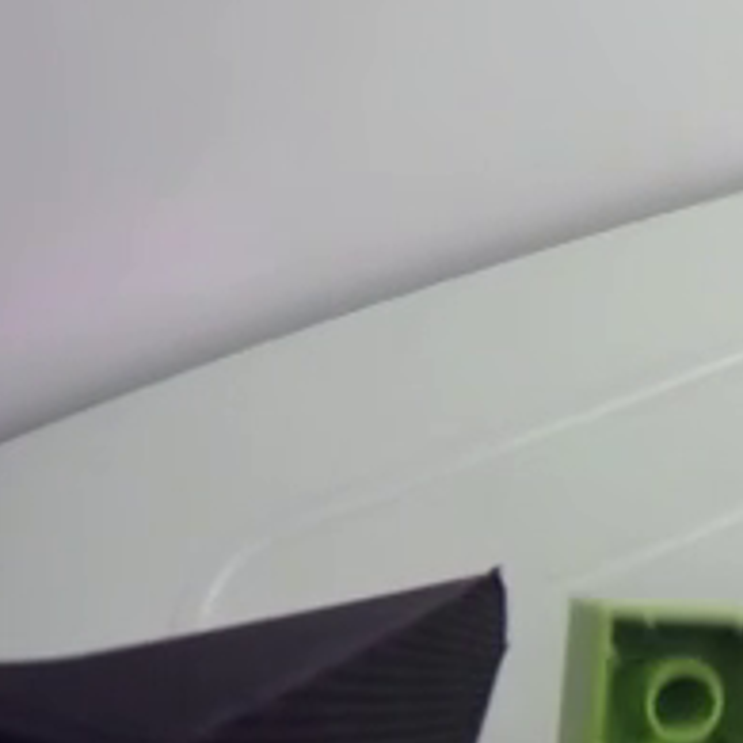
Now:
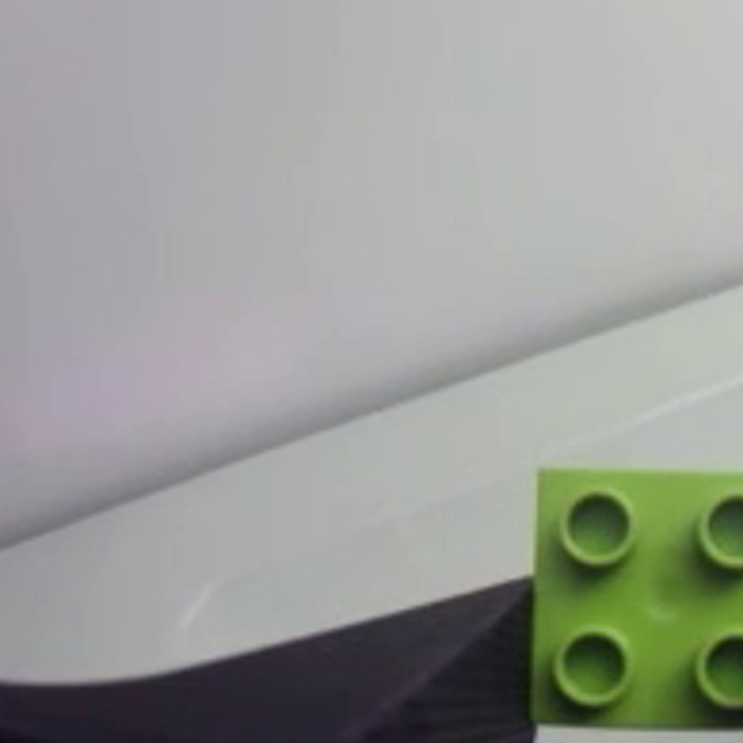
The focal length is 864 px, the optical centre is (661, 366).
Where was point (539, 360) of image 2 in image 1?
[533, 261]
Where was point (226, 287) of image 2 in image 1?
[192, 171]
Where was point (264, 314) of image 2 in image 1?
[233, 202]
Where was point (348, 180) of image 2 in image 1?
[338, 53]
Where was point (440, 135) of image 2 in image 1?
[445, 7]
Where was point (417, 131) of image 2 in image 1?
[420, 1]
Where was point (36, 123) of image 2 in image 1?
out of view
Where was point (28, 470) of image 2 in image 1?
out of view
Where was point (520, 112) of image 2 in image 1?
out of view
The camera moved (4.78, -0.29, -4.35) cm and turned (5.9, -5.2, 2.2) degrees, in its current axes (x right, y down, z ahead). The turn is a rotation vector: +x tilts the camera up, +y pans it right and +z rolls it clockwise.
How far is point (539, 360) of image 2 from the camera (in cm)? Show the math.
Match in image 1: (533, 261)
Lens distortion: small
With the camera's turn undone = (533, 261) rotated by (-5.9, 5.2, -2.2) degrees = (611, 354)
Parallax in x = 611 - 539 = 72 px
Pixels from centre = 611 - 661 = -50 px
Depth = (focal length · move right - pixels from centre · move ahead) / parallax = (864 · 4.78 - (-50) · (-4.35)) / 72 = (4129.92 - 217.5) / 72 = 3912.42 / 72 = 54.3 cm
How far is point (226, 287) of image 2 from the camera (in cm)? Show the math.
Match in image 1: (192, 171)
Lens distortion: too large to triangulate
Estimated depth ≈ 44.7 cm
